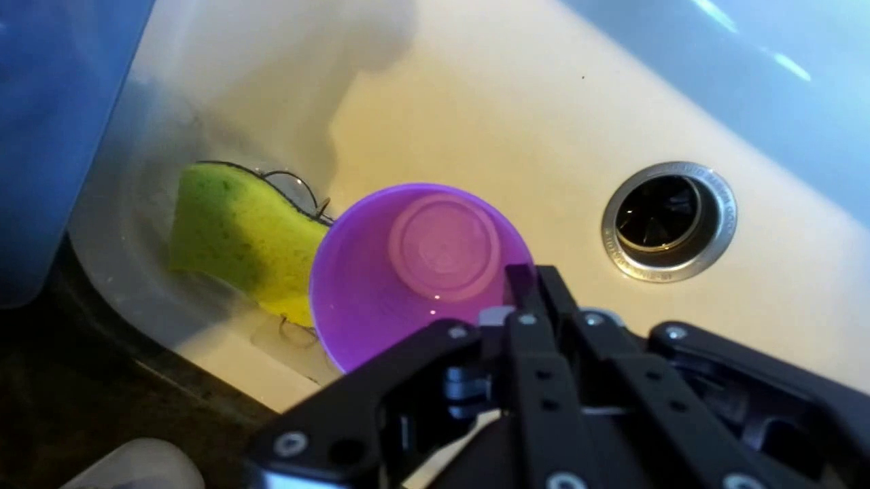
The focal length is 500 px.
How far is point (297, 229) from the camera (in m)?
0.296
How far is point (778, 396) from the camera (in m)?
0.099
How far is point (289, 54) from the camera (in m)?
0.408
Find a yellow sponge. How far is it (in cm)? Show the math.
Location: (246, 240)
Opposite edges: (231, 285), (274, 187)
Size in pixels = √((274 − 231)² + (285 − 187)²) = 107 px
Actual size ≈ 6.8 cm
Depth = focal length × actual size / size in pixels = 500 × 6.8 / 107 = 31.8 cm
